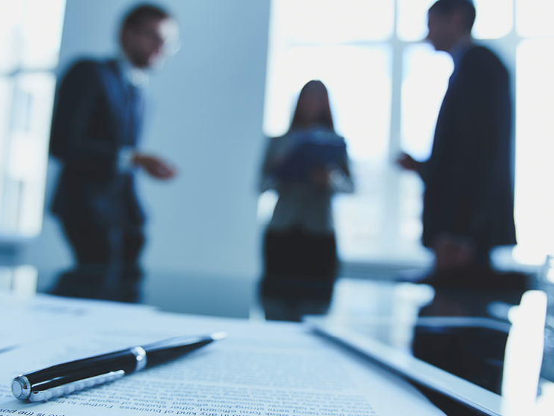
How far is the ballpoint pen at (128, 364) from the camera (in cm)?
19.6
